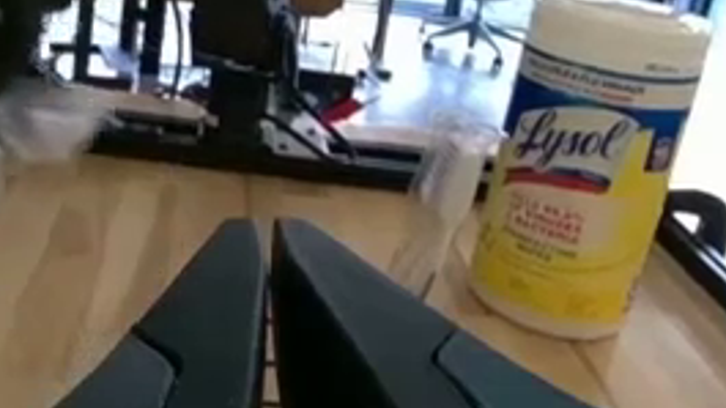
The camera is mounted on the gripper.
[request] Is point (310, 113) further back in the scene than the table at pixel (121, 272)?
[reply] yes
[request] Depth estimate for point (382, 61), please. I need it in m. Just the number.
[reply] 3.635
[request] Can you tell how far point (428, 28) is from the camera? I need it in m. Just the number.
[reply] 3.707
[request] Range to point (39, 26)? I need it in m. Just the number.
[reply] 0.295
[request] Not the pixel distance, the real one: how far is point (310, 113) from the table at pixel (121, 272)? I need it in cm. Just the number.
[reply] 27.9
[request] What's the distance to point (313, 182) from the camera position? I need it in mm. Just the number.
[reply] 771
